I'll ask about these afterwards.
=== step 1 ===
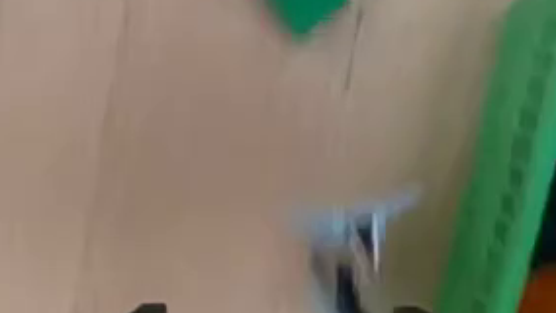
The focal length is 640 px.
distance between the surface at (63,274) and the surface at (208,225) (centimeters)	4.6
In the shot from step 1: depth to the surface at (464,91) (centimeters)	19.6
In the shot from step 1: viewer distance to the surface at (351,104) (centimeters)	19.1
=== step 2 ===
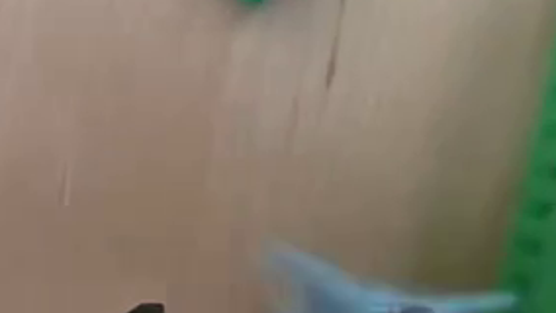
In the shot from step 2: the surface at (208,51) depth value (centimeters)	12.0
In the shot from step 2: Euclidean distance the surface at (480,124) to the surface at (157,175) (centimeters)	6.5
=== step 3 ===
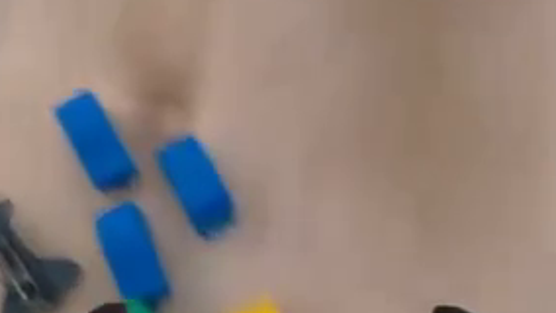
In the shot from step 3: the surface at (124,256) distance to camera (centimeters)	22.8
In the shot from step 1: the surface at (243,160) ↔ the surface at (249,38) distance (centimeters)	3.5
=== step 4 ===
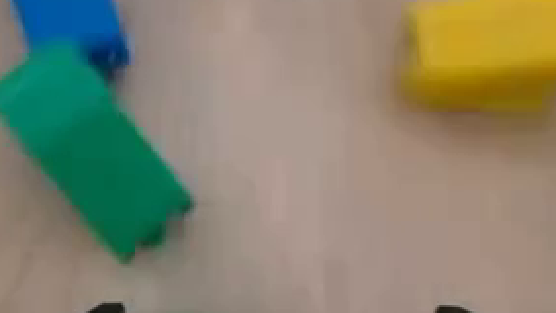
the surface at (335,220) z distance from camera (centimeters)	12.7
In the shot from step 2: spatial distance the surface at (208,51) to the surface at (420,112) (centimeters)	4.3
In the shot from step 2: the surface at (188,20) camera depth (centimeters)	11.9
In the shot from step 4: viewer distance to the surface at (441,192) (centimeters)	13.1
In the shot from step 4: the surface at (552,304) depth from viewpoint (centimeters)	12.5
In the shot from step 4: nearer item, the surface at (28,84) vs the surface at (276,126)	surface at (28,84)
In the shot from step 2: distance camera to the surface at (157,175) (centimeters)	12.0
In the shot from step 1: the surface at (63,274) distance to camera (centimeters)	18.2
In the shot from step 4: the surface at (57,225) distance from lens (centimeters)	12.0
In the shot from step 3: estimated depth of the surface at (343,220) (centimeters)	25.2
